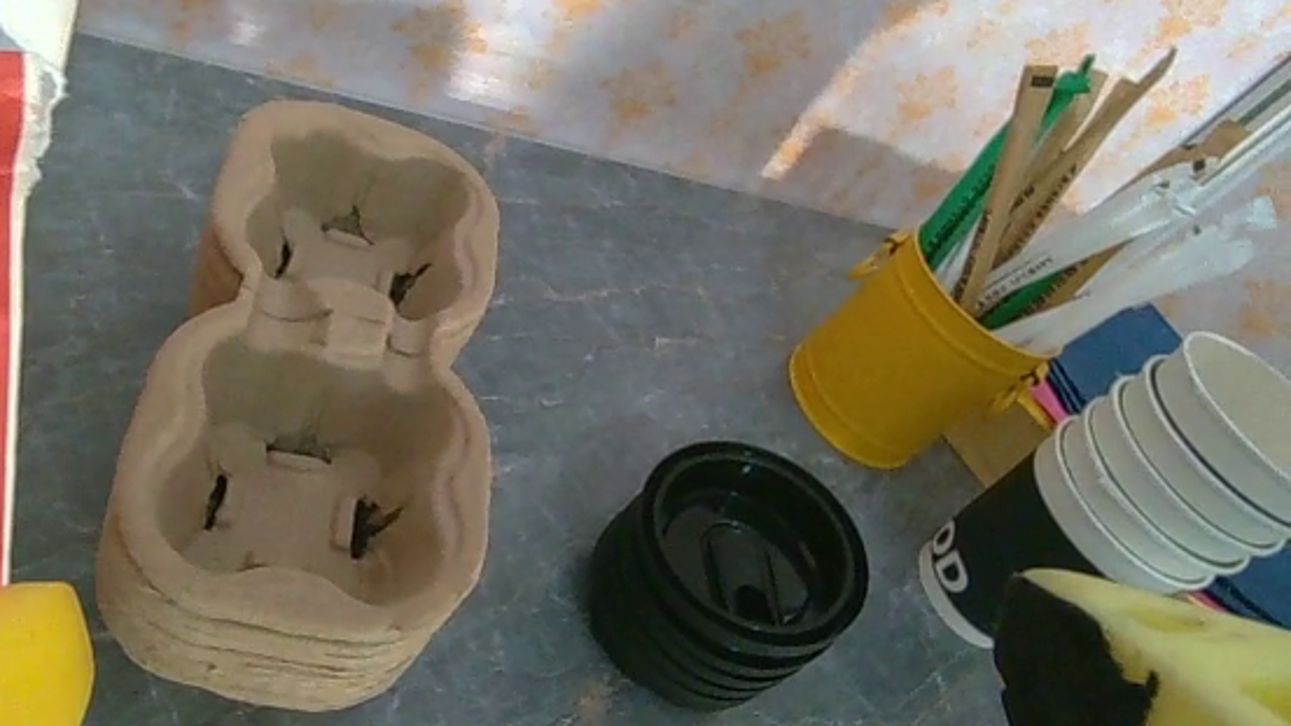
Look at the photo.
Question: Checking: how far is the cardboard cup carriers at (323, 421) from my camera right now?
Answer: 31.1 cm

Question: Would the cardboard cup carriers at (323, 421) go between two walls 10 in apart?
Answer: Yes

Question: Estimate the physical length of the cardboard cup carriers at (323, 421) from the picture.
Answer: 21.9 cm

